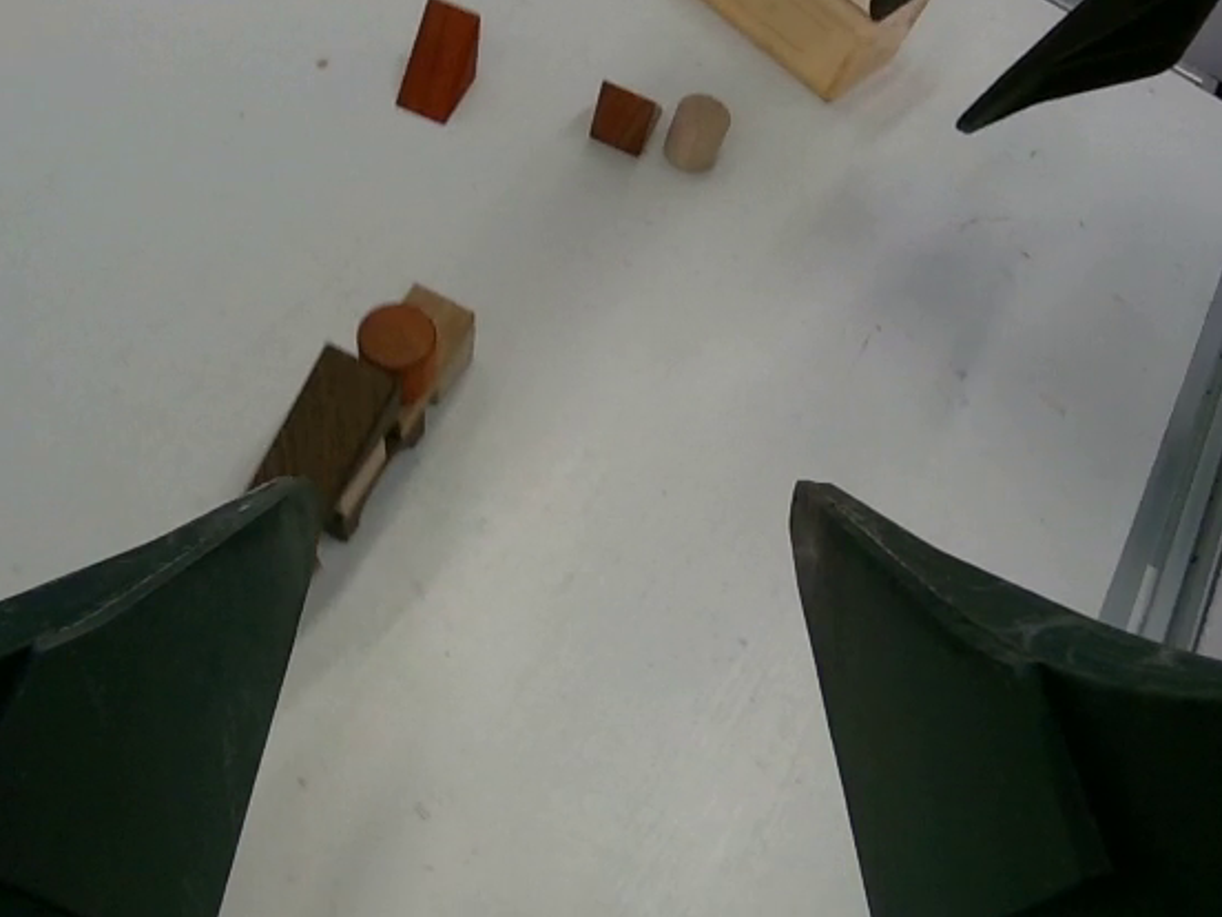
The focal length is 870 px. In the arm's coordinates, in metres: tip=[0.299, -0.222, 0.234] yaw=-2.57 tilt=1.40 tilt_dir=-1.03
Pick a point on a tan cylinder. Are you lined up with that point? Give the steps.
Tan cylinder: pixel (698, 129)
Going straight down, the gripper lands at: (481, 714)
Offset right in the image ~ 0.094 m
Offset up in the image ~ 0.289 m
Image right, in the arm's axes = (cos(yaw), sin(yaw)) = (cos(-2.57), sin(-2.57)) = (-0.841, -0.541)
Image up, in the arm's axes = (-sin(yaw), cos(yaw)) = (0.541, -0.841)
Move = offset right * image right + offset up * image up = 0.094 * (-0.841, -0.541) + 0.289 * (0.541, -0.841) = (0.077, -0.294) m
Target = tip + move = (0.299, -0.222) + (0.077, -0.294) = (0.376, -0.516) m
Distance to move = sqrt(0.077**2 + (-0.294)**2) = 0.304 m
Lined up (within 0.02 m)? 0.304 >= 0.02, so no
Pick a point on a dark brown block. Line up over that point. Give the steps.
Dark brown block: pixel (443, 63)
Going straight down, the gripper lands at: (481, 714)
Offset right in the image ~ -0.041 m
Offset up in the image ~ 0.319 m
Image right, in the arm's axes = (cos(yaw), sin(yaw)) = (cos(-2.57), sin(-2.57)) = (-0.841, -0.541)
Image up, in the arm's axes = (-sin(yaw), cos(yaw)) = (0.541, -0.841)
Move = offset right * image right + offset up * image up = -0.041 * (-0.841, -0.541) + 0.319 * (0.541, -0.841) = (0.207, -0.246) m
Target = tip + move = (0.299, -0.222) + (0.207, -0.246) = (0.506, -0.468) m
Distance to move = sqrt(0.207**2 + (-0.246)**2) = 0.322 m
Lined up before the move (within 0.02 m)? 0.322 >= 0.02, so no
